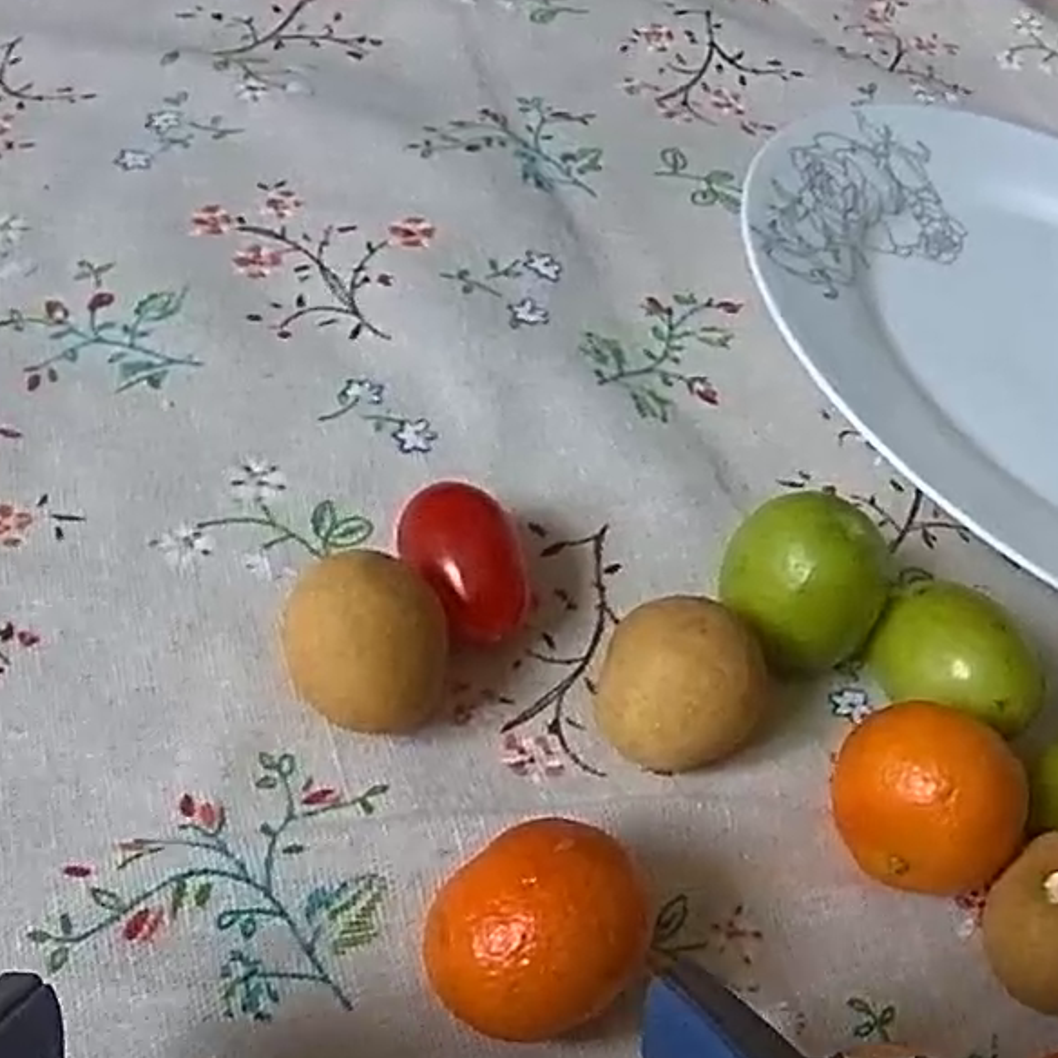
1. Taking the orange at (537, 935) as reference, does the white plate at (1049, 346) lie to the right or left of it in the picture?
Right.
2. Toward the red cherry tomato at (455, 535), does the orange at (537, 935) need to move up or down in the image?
Up.
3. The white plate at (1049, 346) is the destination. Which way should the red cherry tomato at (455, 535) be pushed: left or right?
Right.
